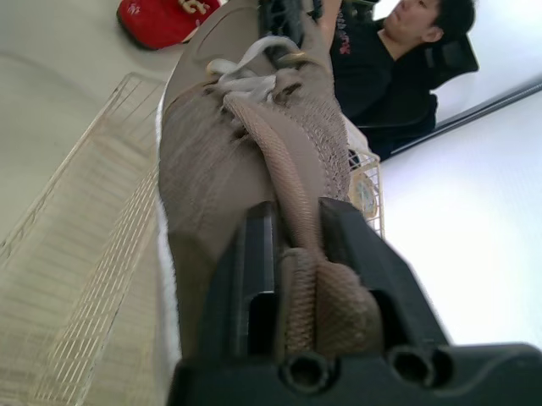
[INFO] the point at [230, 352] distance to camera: 6.1 cm.
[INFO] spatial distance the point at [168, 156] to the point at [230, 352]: 9.7 cm.
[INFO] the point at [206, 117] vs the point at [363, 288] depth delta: 7.4 cm.
